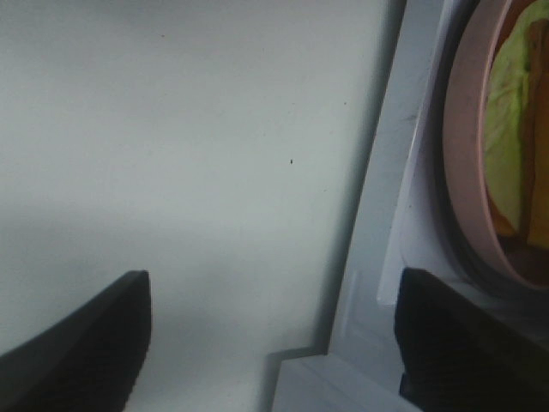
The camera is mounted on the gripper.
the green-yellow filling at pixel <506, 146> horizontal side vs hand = right
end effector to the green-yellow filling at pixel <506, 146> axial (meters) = 0.130
